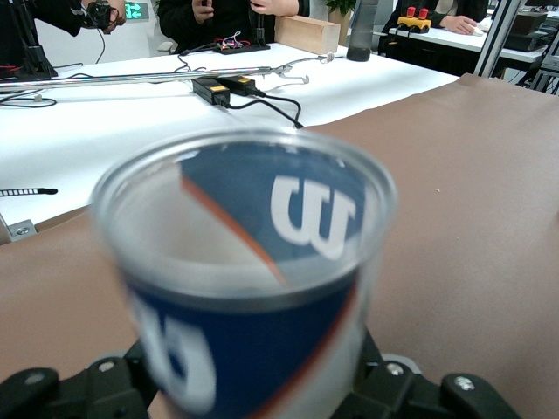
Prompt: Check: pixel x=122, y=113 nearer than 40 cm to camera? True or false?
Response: false

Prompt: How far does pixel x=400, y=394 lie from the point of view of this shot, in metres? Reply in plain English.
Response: The camera is separated from pixel x=400, y=394 by 0.097 m.

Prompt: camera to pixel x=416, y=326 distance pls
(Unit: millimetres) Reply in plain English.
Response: From the lens, pixel x=416, y=326 is about 305 mm away.

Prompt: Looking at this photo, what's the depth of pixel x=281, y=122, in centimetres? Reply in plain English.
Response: Pixel x=281, y=122 lies at roughly 66.9 cm from the camera.

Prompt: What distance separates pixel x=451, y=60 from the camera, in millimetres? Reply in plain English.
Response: Pixel x=451, y=60 appears at a camera distance of 1656 mm.

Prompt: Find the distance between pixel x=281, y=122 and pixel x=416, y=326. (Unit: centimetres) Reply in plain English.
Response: The 3D distance between pixel x=281, y=122 and pixel x=416, y=326 comes to 47.6 cm.

